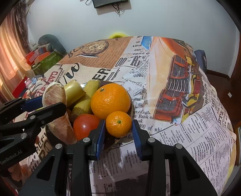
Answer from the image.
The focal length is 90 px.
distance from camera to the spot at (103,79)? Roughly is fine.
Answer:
Roughly 26 cm
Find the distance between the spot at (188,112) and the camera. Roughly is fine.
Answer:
Roughly 13 cm
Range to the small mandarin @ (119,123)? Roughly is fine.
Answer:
Roughly 11 cm
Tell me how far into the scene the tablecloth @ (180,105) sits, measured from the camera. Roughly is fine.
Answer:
Roughly 15 cm
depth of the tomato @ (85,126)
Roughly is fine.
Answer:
Roughly 12 cm
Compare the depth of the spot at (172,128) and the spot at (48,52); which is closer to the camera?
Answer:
The spot at (172,128)
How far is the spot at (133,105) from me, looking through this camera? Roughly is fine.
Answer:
Roughly 17 cm
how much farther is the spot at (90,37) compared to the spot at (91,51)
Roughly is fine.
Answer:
Roughly 64 cm
